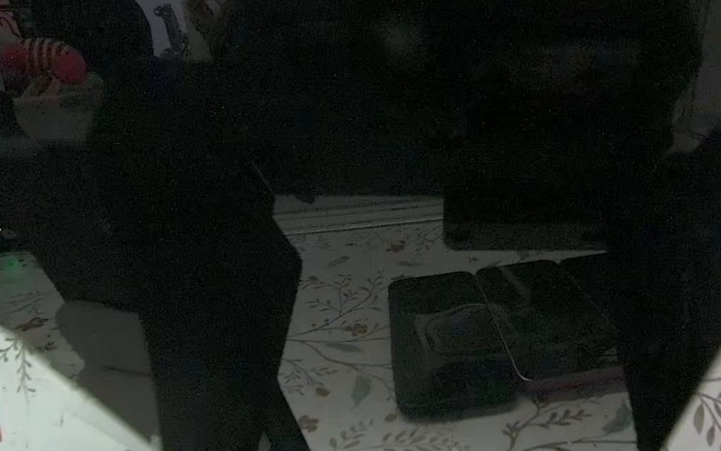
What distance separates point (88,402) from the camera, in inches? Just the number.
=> 8.7
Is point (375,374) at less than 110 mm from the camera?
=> No.
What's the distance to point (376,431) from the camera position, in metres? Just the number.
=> 0.188
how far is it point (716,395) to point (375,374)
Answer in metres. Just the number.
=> 0.138
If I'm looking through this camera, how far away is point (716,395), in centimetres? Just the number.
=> 16.2
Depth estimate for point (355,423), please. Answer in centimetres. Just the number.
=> 19.1
